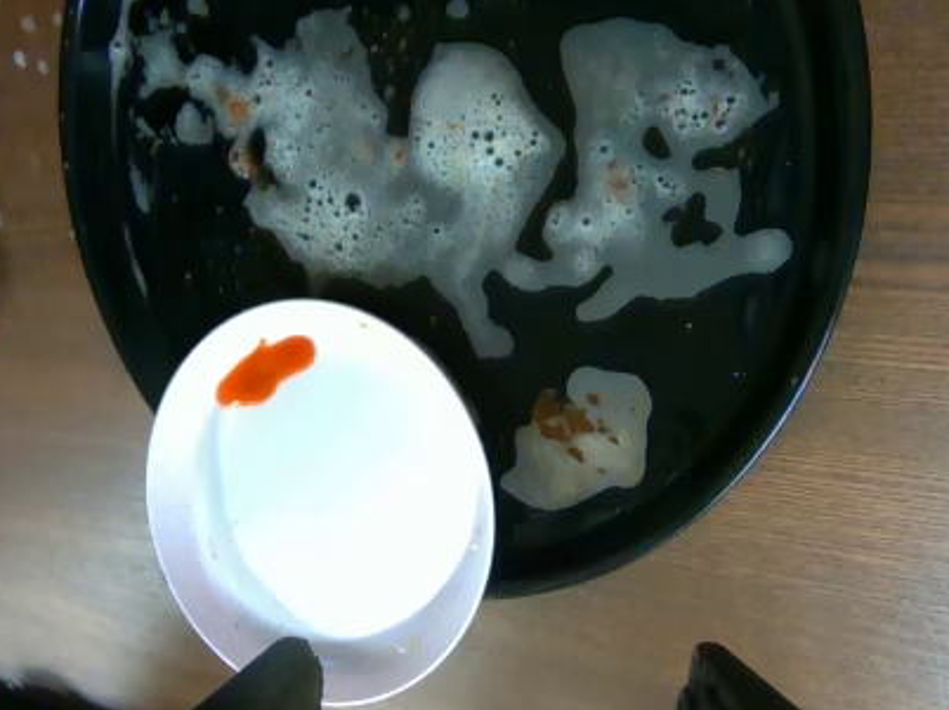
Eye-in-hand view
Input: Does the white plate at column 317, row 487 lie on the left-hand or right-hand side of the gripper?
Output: left
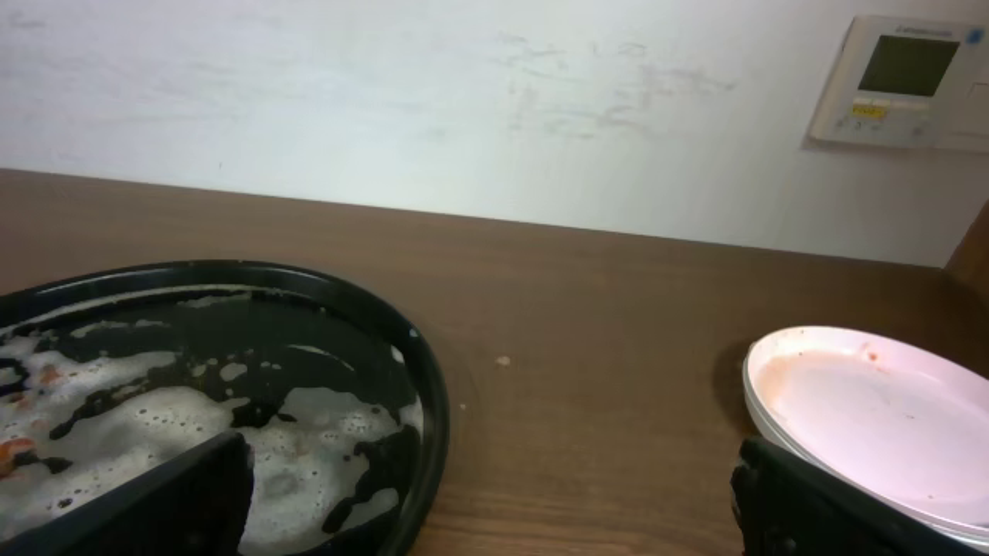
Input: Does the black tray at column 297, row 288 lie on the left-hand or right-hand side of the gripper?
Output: left
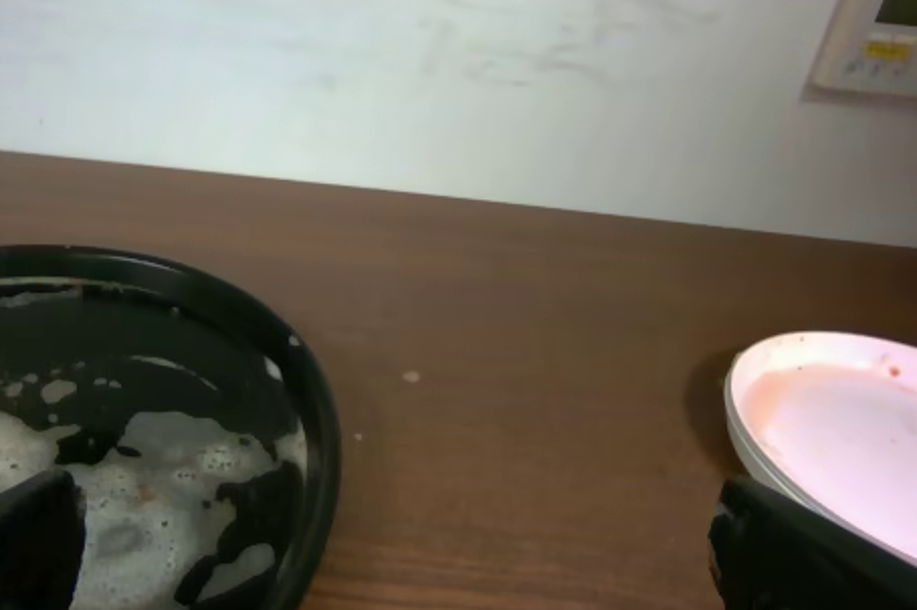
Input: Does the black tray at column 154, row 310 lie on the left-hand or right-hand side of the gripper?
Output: left
